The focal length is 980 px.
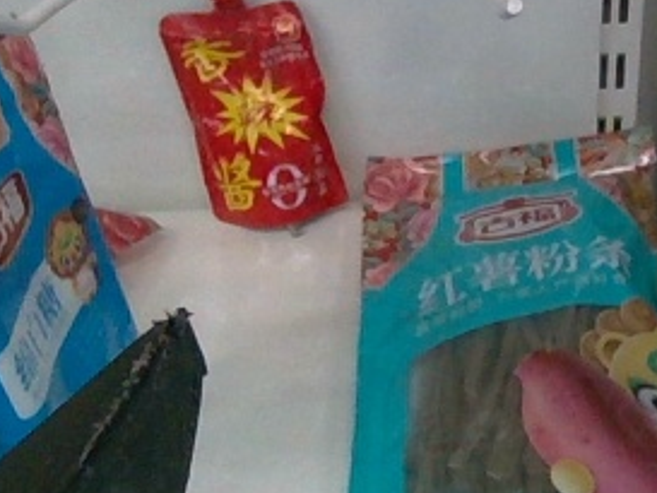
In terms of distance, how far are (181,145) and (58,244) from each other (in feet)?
0.827

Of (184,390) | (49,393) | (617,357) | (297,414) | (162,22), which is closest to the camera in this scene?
(184,390)

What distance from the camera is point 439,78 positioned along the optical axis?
644mm

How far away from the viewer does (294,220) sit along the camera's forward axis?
676mm

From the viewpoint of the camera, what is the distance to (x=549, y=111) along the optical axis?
0.654m

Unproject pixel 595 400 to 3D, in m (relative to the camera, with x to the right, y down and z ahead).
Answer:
(0.126, 0.073, 0.452)

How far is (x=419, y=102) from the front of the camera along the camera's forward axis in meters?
0.655

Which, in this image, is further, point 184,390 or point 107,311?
point 107,311

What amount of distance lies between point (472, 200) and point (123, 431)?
21.77 inches

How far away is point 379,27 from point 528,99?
0.115 meters

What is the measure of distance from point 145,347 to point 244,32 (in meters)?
0.550

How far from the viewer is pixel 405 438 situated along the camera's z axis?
1.587 feet

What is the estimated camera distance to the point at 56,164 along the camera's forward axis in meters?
0.451

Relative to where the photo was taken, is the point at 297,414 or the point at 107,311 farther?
the point at 297,414

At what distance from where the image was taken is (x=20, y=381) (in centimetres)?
40.5

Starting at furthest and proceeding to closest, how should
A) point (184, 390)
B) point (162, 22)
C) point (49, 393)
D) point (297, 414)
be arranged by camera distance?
point (162, 22), point (297, 414), point (49, 393), point (184, 390)

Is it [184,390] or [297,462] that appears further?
[297,462]

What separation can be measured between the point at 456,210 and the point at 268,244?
0.132m

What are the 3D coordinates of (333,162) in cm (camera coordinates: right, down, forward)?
(0.4, -5.8, 67.0)

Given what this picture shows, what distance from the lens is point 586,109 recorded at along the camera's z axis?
2.138ft

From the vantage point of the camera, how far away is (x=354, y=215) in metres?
0.689

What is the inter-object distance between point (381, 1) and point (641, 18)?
174 mm

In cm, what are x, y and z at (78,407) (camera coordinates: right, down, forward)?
(-2.1, 1.4, 9.0)
